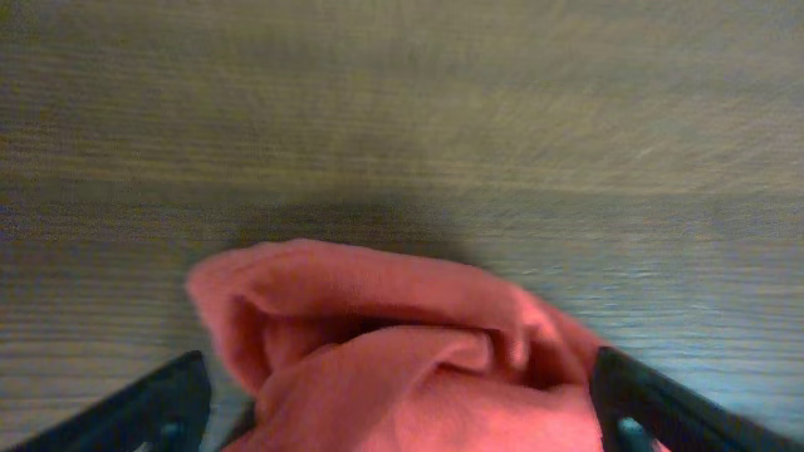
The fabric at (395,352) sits 21 mm from the gripper's fingertips.
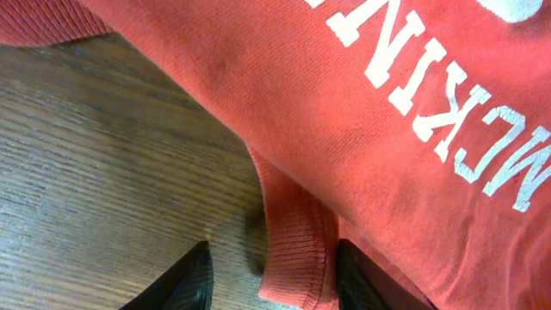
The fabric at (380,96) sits 64 mm from the gripper's fingertips.
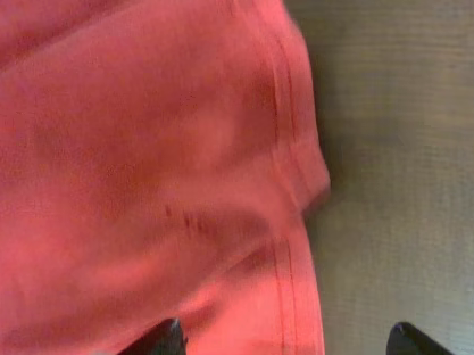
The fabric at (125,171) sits 111 mm from the gripper's fingertips.
